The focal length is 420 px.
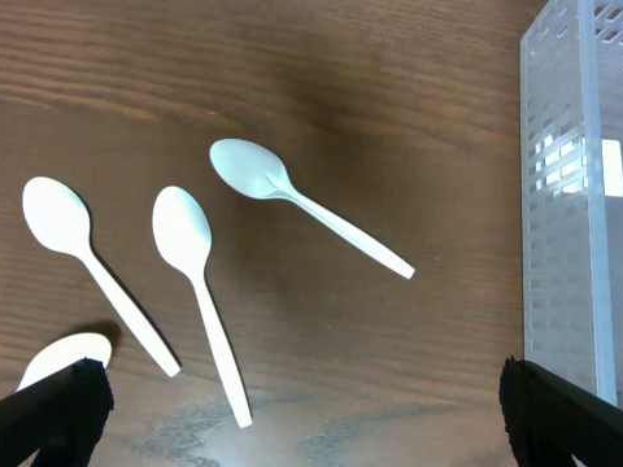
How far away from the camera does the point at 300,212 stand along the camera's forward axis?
29.9 centimetres

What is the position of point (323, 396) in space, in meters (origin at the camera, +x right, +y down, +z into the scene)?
(0.008, 0.107, 0.277)

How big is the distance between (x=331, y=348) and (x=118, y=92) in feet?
0.784

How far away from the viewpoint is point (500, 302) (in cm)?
30.0

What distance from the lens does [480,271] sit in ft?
0.996

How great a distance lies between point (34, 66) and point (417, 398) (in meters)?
0.362

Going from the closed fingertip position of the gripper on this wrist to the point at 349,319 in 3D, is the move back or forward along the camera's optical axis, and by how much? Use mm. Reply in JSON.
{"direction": "forward", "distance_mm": 193}

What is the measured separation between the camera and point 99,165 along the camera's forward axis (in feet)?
0.962

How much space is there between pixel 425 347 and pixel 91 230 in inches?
9.52

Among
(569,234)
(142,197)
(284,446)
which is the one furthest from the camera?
(142,197)

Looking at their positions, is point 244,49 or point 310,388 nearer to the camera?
point 310,388

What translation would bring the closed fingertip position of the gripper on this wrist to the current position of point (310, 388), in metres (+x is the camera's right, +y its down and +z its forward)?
(0.003, 0.068, 0.183)

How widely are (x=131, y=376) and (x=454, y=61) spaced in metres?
0.331

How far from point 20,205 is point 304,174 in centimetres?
19.8

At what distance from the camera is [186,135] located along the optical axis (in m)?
0.303

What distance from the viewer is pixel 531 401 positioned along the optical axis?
0.274 feet

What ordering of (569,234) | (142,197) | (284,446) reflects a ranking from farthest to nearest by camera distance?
(142,197) → (284,446) → (569,234)

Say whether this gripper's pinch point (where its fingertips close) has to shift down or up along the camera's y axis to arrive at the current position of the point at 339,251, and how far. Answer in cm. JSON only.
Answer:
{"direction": "up", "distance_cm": 2.2}

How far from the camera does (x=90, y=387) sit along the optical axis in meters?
0.088

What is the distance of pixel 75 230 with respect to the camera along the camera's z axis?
0.923ft

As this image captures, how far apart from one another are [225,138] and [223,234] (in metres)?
0.071

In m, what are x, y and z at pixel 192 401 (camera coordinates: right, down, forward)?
(-0.077, 0.109, 0.269)

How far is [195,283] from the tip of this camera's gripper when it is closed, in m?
0.202

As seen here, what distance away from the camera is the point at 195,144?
30.2 centimetres

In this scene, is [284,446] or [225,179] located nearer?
[284,446]

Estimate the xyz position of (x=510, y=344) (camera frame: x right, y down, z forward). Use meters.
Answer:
(0.138, 0.077, 0.295)
